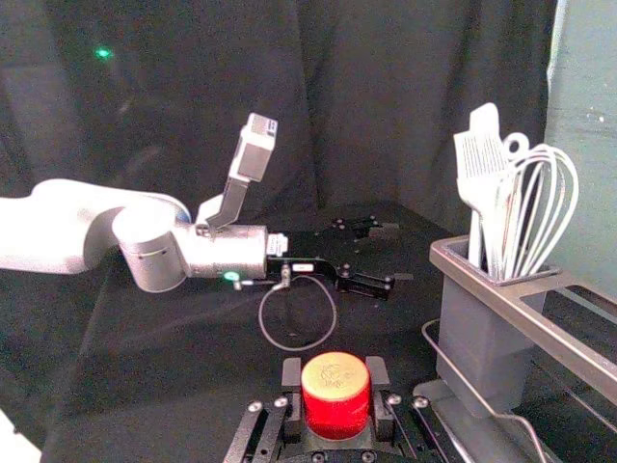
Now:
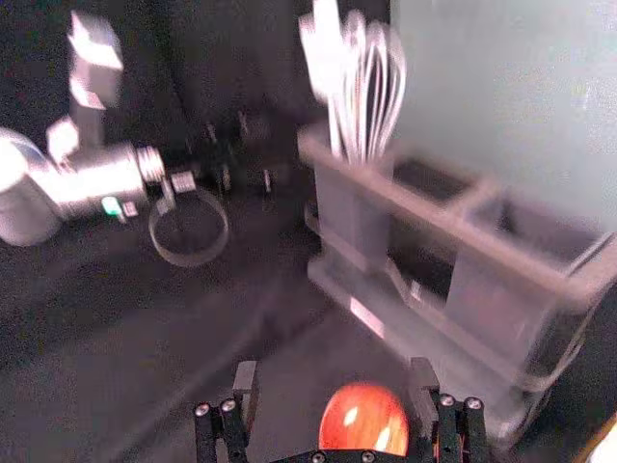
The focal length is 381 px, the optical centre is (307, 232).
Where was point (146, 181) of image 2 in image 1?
[267, 255]
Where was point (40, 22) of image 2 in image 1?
[226, 117]
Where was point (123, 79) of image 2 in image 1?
[275, 168]
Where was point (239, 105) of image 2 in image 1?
[371, 210]
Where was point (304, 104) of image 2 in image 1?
[435, 217]
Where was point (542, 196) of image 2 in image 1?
out of view
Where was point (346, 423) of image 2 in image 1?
out of view
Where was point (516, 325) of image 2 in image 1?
out of view
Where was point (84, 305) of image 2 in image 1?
[179, 360]
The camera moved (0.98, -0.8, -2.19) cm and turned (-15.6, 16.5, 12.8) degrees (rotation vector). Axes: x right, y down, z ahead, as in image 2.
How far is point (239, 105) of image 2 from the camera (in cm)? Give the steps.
Same point in image 1: (371, 210)
Lens distortion: small
Without the rotation = (371, 210) rotated by (15.6, -16.5, -12.8) degrees = (242, 100)
Shift in y = 100 − 105 = -5 px, too small to triangulate
Estimated depth ≈ 86.0 cm
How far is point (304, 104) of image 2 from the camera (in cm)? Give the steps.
Same point in image 1: (435, 217)
Lens distortion: small
Without the rotation = (435, 217) rotated by (15.6, -16.5, -12.8) degrees = (307, 96)
Shift in y = 96 − 104 = -8 px, too small to triangulate
Estimated depth ≈ 93.4 cm
